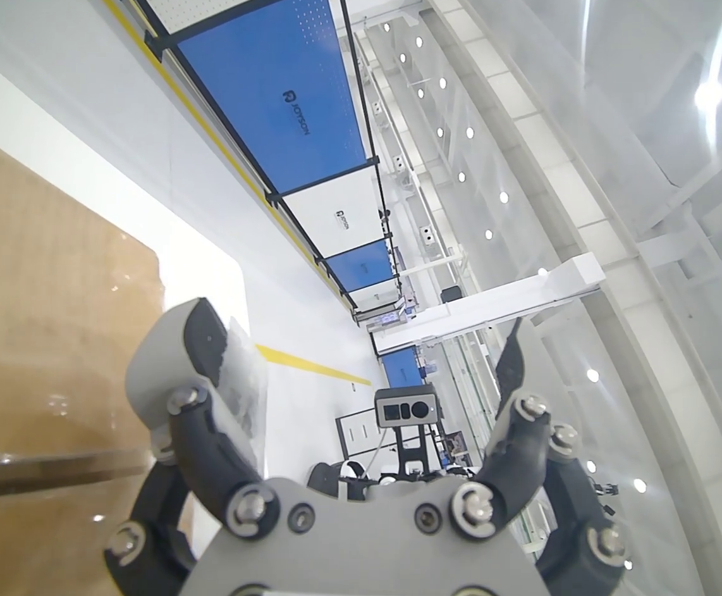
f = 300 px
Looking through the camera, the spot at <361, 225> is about 3.62 meters away.
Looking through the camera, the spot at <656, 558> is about 4.03 meters away.
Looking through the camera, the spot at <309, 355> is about 2.79 meters away.
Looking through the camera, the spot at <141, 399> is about 0.08 meters away.
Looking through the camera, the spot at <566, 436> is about 0.08 meters away.
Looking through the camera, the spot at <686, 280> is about 3.68 meters away.
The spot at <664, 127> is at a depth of 3.22 meters.
